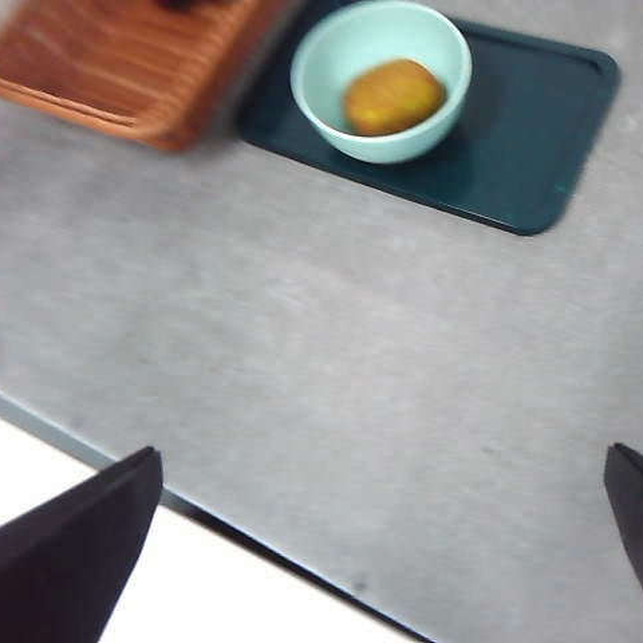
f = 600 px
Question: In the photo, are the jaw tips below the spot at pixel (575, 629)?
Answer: Nope.

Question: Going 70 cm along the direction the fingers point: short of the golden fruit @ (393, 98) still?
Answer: Nope.

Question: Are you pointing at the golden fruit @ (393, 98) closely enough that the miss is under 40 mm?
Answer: Nope.

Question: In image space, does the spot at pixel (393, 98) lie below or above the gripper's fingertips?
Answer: Above.

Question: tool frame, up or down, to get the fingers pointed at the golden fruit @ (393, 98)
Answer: Up.

